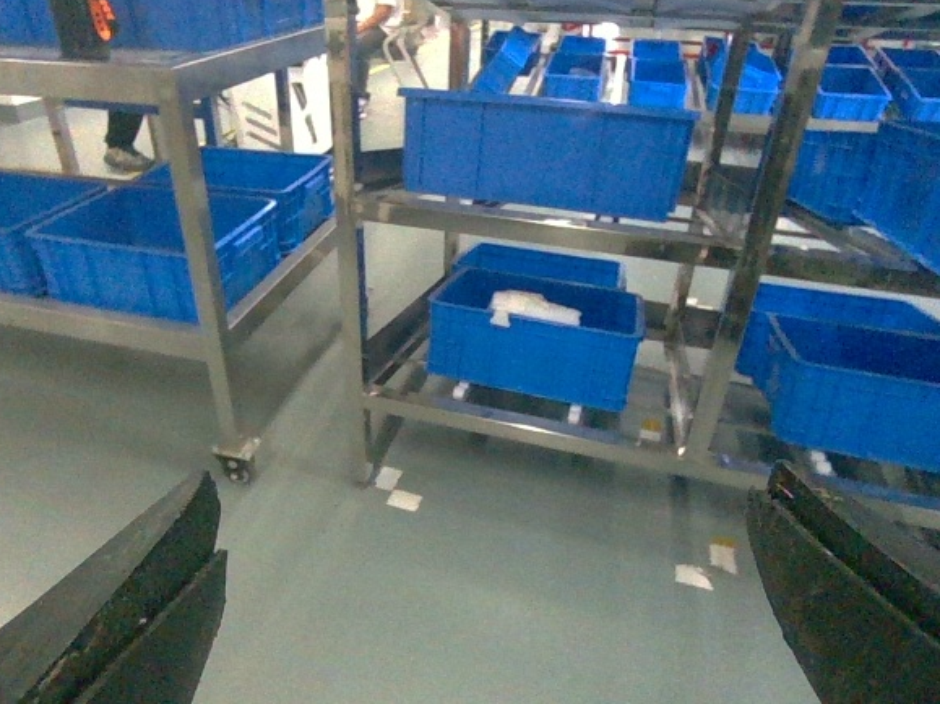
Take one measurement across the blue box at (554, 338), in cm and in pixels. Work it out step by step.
True size ≈ 39.9 cm
Endpoints: (432, 316), (635, 354)
Apparent size = sqrt((635 - 432)^2 + (354 - 316)^2) = 207 px
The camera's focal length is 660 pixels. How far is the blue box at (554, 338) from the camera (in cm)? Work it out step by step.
Distance = focal length * true size / apparent size = 660 * 39.9 / 207 = 127.2 cm
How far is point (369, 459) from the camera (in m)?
1.44
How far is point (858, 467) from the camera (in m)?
1.38
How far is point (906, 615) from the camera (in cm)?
7.4
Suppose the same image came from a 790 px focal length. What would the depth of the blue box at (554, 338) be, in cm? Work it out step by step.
Distance = focal length * true size / apparent size = 790 * 39.9 / 207 = 152.3 cm
